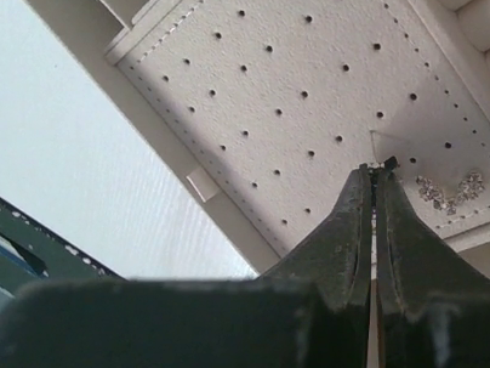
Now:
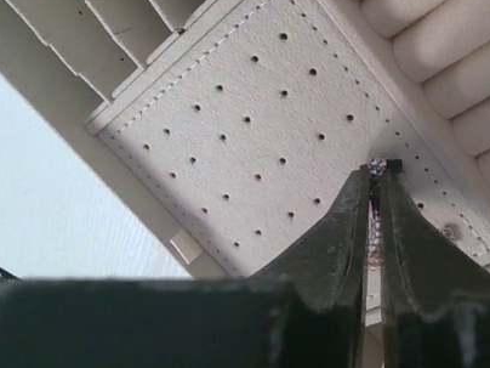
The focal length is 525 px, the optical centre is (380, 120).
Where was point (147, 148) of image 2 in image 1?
[166, 80]
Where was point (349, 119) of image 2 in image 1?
[376, 48]
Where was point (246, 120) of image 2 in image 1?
[268, 49]
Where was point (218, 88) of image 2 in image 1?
[240, 13]
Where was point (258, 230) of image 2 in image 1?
[277, 169]
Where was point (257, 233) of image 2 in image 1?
[276, 173]
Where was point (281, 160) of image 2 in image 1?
[303, 94]
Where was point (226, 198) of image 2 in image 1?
[245, 135]
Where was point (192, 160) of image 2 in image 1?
[211, 93]
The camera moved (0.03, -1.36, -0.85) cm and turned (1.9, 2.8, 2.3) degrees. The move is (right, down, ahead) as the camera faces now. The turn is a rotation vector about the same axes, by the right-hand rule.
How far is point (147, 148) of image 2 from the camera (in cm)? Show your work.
Same point in image 1: (166, 80)
Lens distortion: small
Without the rotation = (166, 80) rotated by (-1.9, -2.8, -2.3) degrees = (135, 106)
Disparity in y = 106 - 148 = -42 px
Pixels from centre = 106 - 120 = -14 px
Depth = (focal length * move down - pixels from centre * move ahead) / disparity = (525 * (-1.36) - (-14) * (-0.85)) / (-42) = (-714 - 11.9) / (-42) = -725.9 / (-42) = 17.3 cm
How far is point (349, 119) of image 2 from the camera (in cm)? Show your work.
Same point in image 1: (376, 48)
Lens distortion: small
Without the rotation = (376, 48) rotated by (-1.9, -2.8, -2.3) degrees = (348, 66)
Disparity in y = 66 - 119 = -53 px
Pixels from centre = 66 - 120 = -54 px
Depth = (focal length * move down - pixels from centre * move ahead) / disparity = (525 * (-1.36) - (-54) * (-0.85)) / (-53) = (-714 - 45.9) / (-53) = -759.9 / (-53) = 14.3 cm
